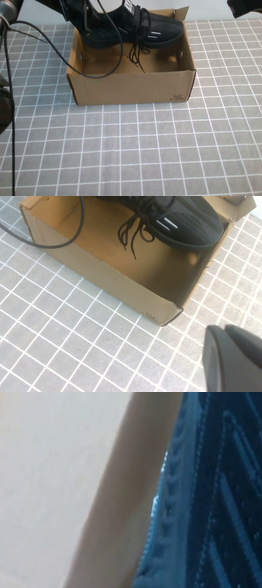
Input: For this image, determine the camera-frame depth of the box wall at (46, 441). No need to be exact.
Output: 27 cm.
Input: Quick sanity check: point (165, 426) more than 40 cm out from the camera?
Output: No.
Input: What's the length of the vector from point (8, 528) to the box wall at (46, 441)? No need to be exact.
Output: 5 cm.
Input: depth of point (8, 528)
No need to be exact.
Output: 26 cm.
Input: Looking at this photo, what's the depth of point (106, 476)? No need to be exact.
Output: 22 cm.
